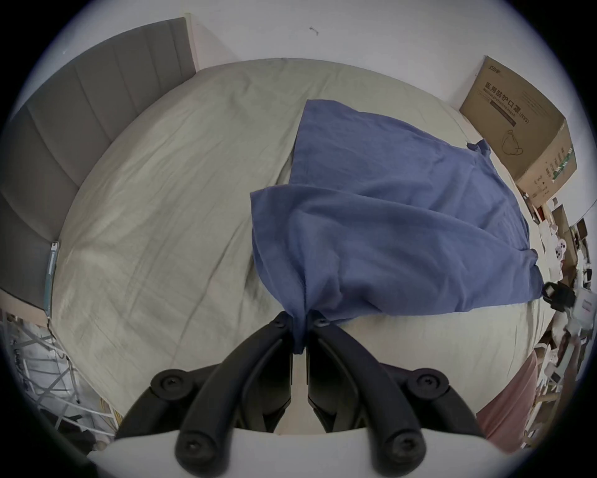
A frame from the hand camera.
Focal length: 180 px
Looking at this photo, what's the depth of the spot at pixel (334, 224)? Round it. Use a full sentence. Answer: The distance between the camera and the spot at pixel (334, 224) comes out to 15 cm.
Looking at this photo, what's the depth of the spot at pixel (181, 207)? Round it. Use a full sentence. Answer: The distance between the camera and the spot at pixel (181, 207) comes out to 17 cm.
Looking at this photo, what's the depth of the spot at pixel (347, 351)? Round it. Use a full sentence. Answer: The distance between the camera and the spot at pixel (347, 351) comes out to 6 cm.
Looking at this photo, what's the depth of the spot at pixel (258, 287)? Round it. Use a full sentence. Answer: The distance between the camera and the spot at pixel (258, 287) comes out to 14 cm.
